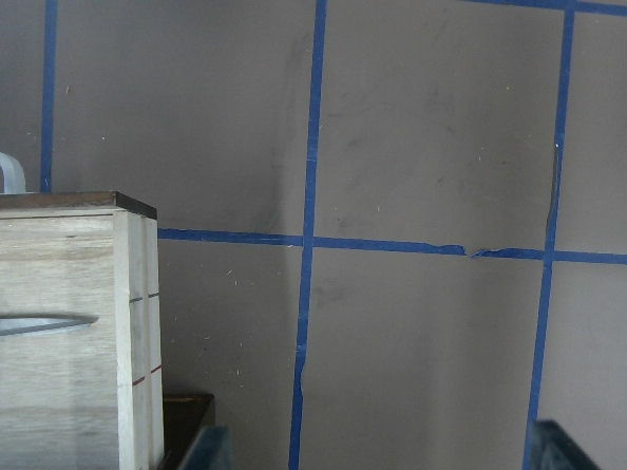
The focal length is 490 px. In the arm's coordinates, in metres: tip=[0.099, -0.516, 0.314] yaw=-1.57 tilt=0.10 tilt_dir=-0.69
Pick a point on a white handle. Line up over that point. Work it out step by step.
White handle: at (13, 171)
Where the gripper would land: (334, 307)
Gap right in the image: about -0.213 m
Gap up in the image: about 0.112 m
Image right, in the arm's axes = (cos(yaw), sin(yaw)) = (cos(-1.57), sin(-1.57)) = (0.001, -1.000)
Image up, in the arm's axes = (-sin(yaw), cos(yaw)) = (1.000, 0.001)
Move = gap right * image right + gap up * image up = -0.213 * (0.001, -1.000) + 0.112 * (1.000, 0.001) = (0.112, 0.213) m
Goal = tip + move = (0.099, -0.516) + (0.112, 0.213) = (0.211, -0.303) m
Distance to move = sqrt(0.112^2 + 0.213^2) = 0.241 m
Already lined up (within 0.02 m)? 0.241 >= 0.02, so no
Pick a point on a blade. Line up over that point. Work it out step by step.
Blade: at (15, 324)
Where the gripper would land: (334, 307)
Gap right in the image: about -0.229 m
Gap up in the image: about 0.009 m (measured in the arm's xy plane; from this camera angle, the point appears below the landing spot)
Image right, in the arm's axes = (cos(yaw), sin(yaw)) = (cos(-1.57), sin(-1.57)) = (0.001, -1.000)
Image up, in the arm's axes = (-sin(yaw), cos(yaw)) = (1.000, 0.001)
Move = gap right * image right + gap up * image up = -0.229 * (0.001, -1.000) + 0.009 * (1.000, 0.001) = (0.009, 0.229) m
Goal = tip + move = (0.099, -0.516) + (0.009, 0.229) = (0.108, -0.287) m
Distance to move = sqrt(0.009^2 + 0.229^2) = 0.229 m
Already lined up (within 0.02 m)? 0.229 >= 0.02, so no
